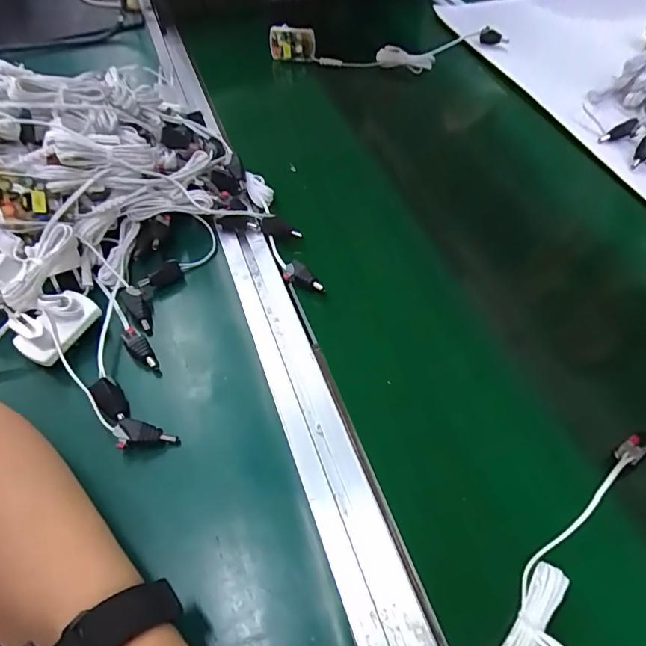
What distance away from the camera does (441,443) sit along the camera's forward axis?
2.674 ft

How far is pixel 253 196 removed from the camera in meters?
0.485

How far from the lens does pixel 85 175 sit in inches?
15.79

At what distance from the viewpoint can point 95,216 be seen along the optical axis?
41.6 cm

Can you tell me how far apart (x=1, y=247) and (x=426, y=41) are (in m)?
0.683

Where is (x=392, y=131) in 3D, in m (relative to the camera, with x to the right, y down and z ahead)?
(0.117, -0.321, 0.810)

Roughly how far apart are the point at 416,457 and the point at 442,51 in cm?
61.9

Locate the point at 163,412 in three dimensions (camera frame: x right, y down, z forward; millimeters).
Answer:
(-114, 64, 346)

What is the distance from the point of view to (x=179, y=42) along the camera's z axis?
754mm

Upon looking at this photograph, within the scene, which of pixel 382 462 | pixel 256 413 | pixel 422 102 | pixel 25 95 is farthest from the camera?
pixel 382 462

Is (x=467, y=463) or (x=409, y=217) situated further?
(x=467, y=463)

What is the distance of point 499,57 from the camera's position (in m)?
0.671

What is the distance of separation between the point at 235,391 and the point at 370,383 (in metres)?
0.443

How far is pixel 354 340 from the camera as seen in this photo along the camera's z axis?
72.3cm

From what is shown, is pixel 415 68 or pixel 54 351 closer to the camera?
pixel 54 351

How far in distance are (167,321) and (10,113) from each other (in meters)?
0.216

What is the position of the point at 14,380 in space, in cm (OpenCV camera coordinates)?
(-23.7, 4.4, 37.2)

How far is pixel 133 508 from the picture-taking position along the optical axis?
313 mm

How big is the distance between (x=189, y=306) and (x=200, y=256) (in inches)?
2.08

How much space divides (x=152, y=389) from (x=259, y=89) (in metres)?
0.617

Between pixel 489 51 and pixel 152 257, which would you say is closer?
pixel 152 257

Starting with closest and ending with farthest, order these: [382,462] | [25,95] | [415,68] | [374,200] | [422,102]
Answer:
[25,95], [374,200], [415,68], [422,102], [382,462]

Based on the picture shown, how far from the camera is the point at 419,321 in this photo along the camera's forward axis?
2.357ft
